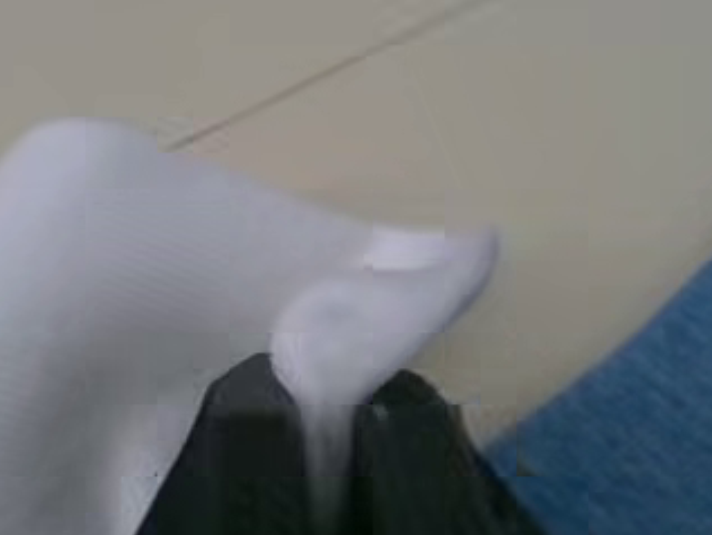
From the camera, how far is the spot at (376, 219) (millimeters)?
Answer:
136 mm
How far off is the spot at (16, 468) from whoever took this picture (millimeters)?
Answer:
76 mm
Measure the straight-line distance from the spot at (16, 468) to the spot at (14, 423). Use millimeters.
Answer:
4 mm
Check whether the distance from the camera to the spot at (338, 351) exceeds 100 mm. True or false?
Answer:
false
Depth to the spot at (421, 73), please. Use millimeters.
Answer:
157 mm
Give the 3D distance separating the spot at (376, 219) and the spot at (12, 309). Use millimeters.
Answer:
66 mm
